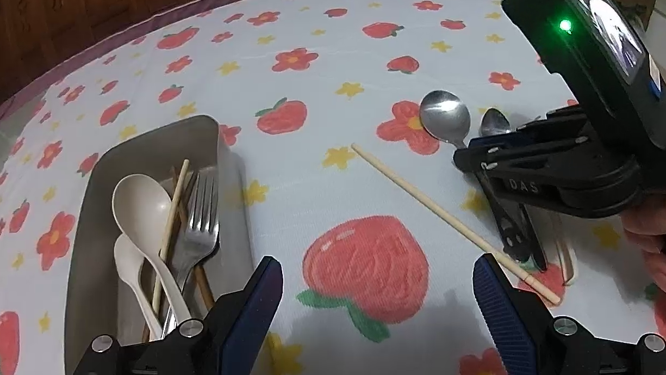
For the fork @ (199, 210) to end up at the spoon @ (445, 117), does it shift right or left?

right

Which horizontal direction in the frame leads the spoon @ (445, 117) to the steel tray @ (154, 159)?

left

Is the spoon @ (445, 117) under 0.02 m across?

no

In image coordinates, must the fork @ (199, 210) move up or down to reach the spoon @ (445, 117)?

up

